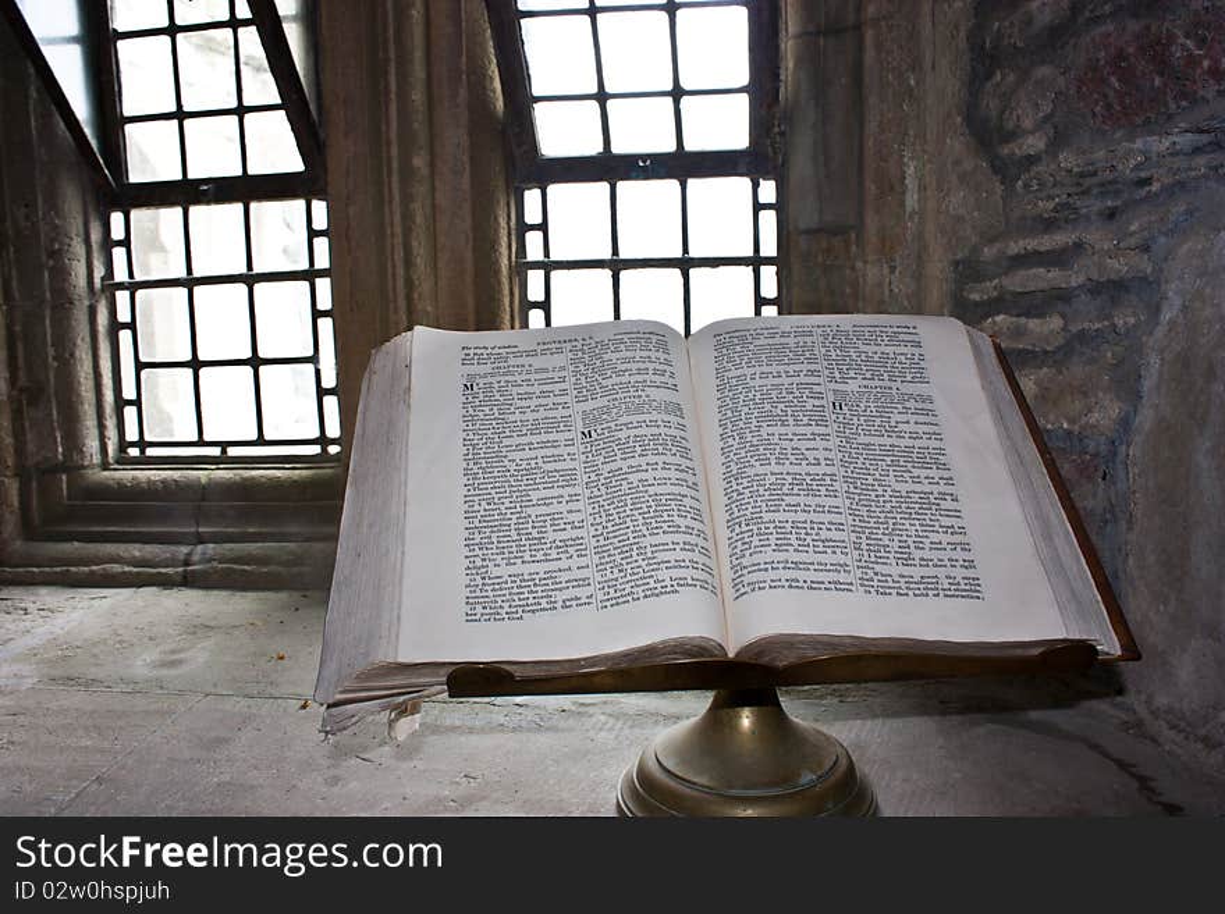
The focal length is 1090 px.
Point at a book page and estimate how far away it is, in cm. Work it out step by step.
Location: (863, 483)
Edges: (716, 324), (1005, 639)
Size in pixels = √((1005 − 716)² + (639 − 324)²) = 427 px
Physical size ≈ 28.0 cm
Distance from the camera = focal length × physical size / size in pixels = 1090 × 28.0 / 427 = 71.5 cm
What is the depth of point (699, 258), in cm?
177.1
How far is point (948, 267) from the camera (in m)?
1.31
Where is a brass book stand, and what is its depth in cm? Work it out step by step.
Location: (759, 725)
Edges: (453, 692), (1093, 658)
Size in pixels = √((1093 − 453)² + (692 − 658)²) = 641 px
Physical size ≈ 47.5 cm
Distance from the camera = focal length × physical size / size in pixels = 1090 × 47.5 / 641 = 80.8 cm
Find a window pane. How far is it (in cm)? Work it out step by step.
Location: (206, 70)
Edges: (205, 32), (208, 107)
Size in pixels = √((208 − 205)² + (107 − 32)²) = 75 px
Physical size ≈ 12.8 cm
Distance from the camera = focal length × physical size / size in pixels = 1090 × 12.8 / 75 = 186.0 cm
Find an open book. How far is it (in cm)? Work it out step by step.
Location: (695, 505)
Edges: (344, 511), (1057, 494)
Size in pixels = √((1057 − 344)² + (511 − 494)²) = 713 px
Physical size ≈ 46.3 cm
Distance from the camera = focal length × physical size / size in pixels = 1090 × 46.3 / 713 = 70.8 cm
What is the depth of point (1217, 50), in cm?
94.2
